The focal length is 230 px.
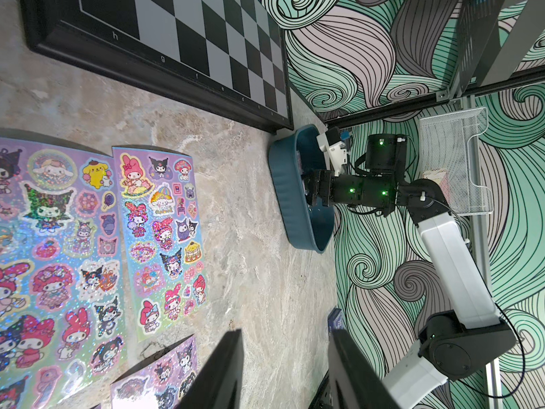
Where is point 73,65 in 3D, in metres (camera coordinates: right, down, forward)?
(-0.161, -0.106, 0.199)

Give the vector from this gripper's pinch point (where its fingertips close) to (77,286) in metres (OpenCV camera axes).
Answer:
(-0.155, 0.007, 0.091)

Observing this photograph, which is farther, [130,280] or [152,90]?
[152,90]

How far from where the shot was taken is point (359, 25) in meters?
0.457

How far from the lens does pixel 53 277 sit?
0.572ft

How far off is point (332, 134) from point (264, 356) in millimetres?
421

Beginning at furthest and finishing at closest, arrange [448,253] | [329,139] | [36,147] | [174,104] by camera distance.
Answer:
[329,139], [448,253], [174,104], [36,147]

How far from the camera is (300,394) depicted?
1.601 feet

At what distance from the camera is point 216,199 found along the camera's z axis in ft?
1.053

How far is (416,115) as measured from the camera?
0.721m

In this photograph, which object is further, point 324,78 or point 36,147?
point 324,78

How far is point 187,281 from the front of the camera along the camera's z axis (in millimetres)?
268

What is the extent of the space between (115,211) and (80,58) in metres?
0.117

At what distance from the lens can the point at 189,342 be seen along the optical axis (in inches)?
10.54

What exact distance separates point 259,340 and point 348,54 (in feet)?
1.974

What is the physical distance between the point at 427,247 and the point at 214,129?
0.396 m

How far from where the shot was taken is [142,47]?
20.8 cm

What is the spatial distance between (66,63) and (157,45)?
2.80 inches

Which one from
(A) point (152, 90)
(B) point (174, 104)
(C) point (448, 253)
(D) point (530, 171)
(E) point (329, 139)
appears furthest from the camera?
(D) point (530, 171)

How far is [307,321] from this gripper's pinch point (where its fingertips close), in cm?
50.8

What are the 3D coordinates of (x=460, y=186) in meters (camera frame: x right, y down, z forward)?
(0.533, -0.047, 0.617)

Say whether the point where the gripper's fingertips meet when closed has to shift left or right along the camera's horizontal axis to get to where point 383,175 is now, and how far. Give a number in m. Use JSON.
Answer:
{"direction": "right", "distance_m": 0.207}

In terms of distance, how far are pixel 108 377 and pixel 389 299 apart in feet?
2.574

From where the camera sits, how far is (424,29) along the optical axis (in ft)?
1.516

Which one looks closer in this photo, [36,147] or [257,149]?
[36,147]

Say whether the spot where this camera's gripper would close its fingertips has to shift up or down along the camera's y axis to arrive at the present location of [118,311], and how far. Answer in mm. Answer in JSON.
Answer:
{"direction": "down", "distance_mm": 36}

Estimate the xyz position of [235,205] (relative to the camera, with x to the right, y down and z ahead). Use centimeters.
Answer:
(-5.6, 0.2, 35.4)
